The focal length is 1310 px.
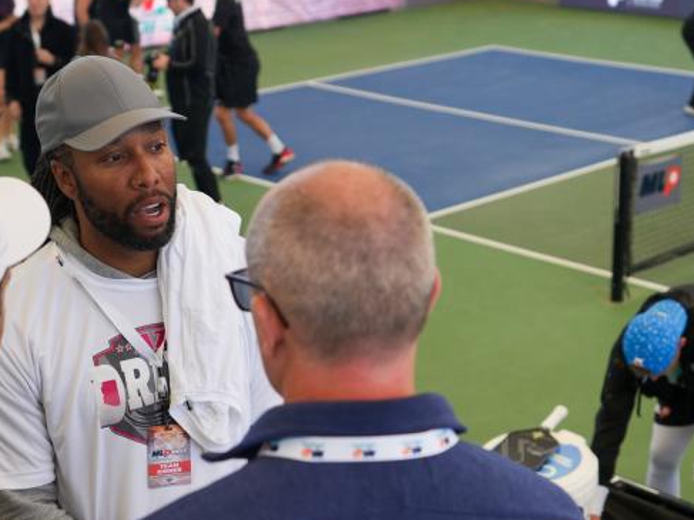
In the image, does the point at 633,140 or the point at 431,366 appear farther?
the point at 633,140

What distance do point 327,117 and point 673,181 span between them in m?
6.40

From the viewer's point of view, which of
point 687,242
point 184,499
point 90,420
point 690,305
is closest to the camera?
point 184,499

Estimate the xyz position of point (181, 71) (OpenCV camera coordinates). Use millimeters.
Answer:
(-1490, -1693, 11767)

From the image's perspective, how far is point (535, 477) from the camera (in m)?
2.10

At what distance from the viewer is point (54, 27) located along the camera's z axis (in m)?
12.3

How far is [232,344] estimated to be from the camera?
3501 millimetres

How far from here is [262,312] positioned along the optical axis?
2037 mm

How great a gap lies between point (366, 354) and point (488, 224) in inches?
390

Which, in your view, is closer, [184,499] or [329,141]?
[184,499]

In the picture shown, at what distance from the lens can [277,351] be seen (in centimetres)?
204

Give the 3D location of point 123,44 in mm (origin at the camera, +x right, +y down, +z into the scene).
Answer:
(-2597, -2496, 15151)

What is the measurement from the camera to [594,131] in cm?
1505

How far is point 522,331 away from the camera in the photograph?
30.7 feet

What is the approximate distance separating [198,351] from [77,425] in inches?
14.6

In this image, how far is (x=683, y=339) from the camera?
5.83 m

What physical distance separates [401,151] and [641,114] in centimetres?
326

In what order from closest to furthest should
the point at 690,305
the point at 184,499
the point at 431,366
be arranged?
the point at 184,499 → the point at 690,305 → the point at 431,366

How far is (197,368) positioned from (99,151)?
0.72 meters

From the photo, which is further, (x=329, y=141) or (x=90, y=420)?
(x=329, y=141)

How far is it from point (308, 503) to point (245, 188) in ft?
37.0

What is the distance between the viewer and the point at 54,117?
12.2ft

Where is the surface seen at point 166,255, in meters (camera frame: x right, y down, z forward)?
(-0.49, -0.01, 3.55)
